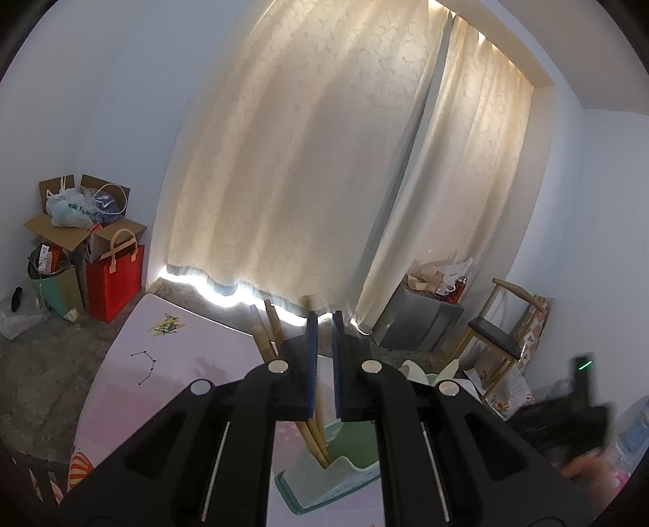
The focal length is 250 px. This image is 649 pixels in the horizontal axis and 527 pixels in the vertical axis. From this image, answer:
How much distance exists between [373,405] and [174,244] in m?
1.346

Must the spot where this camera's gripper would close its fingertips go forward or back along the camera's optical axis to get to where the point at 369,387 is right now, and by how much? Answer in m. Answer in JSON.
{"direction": "back", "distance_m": 0.056}

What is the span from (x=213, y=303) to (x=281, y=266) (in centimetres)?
41.2

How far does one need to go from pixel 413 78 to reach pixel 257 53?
81.1cm

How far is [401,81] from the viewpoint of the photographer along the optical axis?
1.016 metres

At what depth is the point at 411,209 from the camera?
1.289 m

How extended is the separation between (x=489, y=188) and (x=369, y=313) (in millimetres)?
1152

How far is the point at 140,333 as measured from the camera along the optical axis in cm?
27.8

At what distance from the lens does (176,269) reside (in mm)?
1194

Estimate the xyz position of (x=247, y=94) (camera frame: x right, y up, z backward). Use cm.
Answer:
(-35.4, 76.1, -92.5)

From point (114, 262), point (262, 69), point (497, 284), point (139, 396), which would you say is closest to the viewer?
point (139, 396)

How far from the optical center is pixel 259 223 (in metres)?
1.182

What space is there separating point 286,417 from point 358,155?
1.230 meters

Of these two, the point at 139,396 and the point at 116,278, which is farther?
the point at 116,278

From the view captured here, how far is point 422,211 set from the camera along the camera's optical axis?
126.5 cm

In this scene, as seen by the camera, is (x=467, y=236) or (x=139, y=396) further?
(x=467, y=236)

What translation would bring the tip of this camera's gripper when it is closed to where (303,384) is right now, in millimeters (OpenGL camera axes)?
(-7, -7, 55)

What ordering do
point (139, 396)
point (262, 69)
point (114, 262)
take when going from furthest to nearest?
1. point (262, 69)
2. point (114, 262)
3. point (139, 396)

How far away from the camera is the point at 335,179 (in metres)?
1.175

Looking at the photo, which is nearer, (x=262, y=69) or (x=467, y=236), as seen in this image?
(x=262, y=69)

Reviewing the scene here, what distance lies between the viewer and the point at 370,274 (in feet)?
4.543

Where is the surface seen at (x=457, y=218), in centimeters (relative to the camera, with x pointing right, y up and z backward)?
(83.1, 25.7, -138.9)

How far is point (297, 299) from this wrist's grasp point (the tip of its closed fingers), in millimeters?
1244

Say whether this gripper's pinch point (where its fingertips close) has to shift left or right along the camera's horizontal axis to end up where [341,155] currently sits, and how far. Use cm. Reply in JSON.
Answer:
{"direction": "right", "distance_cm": 8.4}

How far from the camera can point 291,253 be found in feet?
4.179

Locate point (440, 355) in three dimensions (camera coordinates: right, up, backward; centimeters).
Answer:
(76.2, -63.2, -142.7)

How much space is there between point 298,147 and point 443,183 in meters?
0.800
